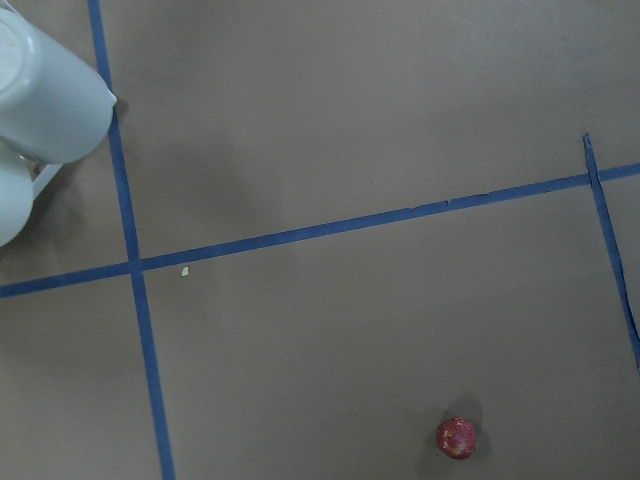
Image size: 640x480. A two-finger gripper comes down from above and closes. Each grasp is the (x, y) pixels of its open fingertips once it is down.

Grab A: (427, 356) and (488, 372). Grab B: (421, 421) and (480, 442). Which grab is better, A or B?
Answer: B

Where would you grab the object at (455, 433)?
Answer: [[429, 458], [471, 407]]

